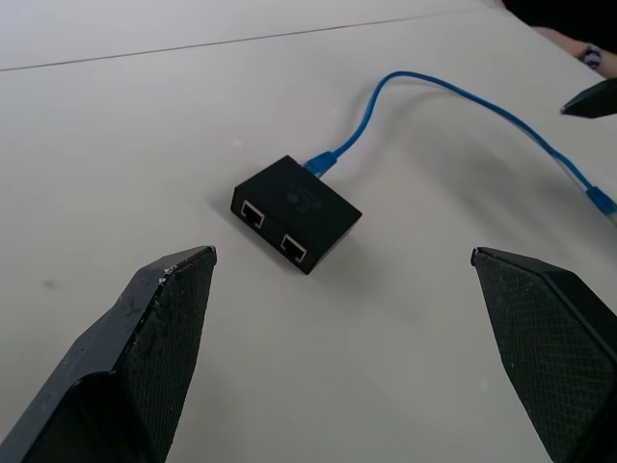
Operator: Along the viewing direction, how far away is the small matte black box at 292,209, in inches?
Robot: approx. 6.9 in
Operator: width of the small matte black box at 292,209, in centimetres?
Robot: approx. 5.0 cm
